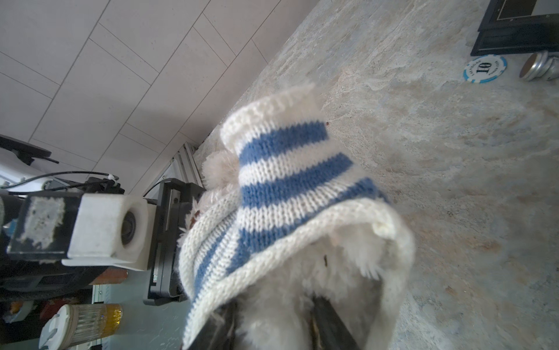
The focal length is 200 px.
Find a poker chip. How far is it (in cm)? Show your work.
Location: (484, 68)
Endpoints: (481, 56), (488, 82)
Size in the image = sqrt((488 - 481)^2 + (82 - 56)^2) = 27 px
Real size: about 3.8 cm
Distance = focal length * real size / size in the image = 200 * 3.8 / 27 = 28.1 cm
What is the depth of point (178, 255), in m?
0.158
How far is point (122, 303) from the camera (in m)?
0.574
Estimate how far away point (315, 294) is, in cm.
7.6
